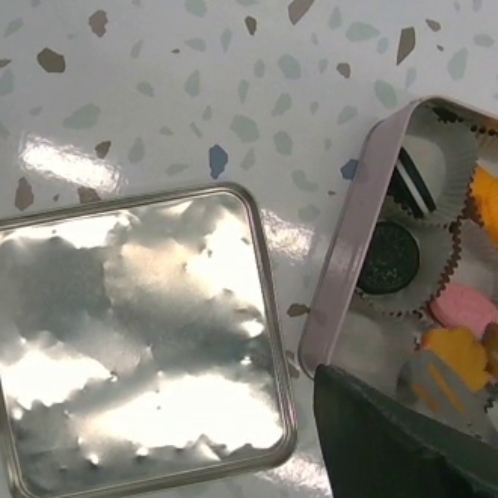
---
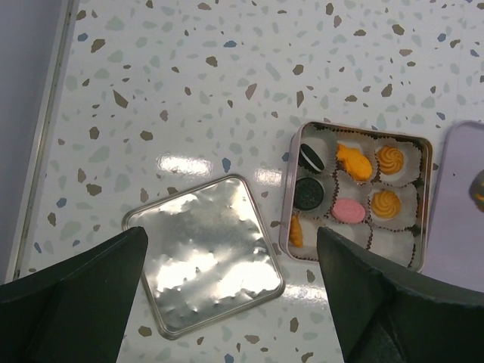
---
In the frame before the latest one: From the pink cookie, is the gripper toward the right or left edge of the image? left
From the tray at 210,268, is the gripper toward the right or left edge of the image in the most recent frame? right
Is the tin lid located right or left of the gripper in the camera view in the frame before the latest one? left
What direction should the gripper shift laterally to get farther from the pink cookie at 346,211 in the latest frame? left
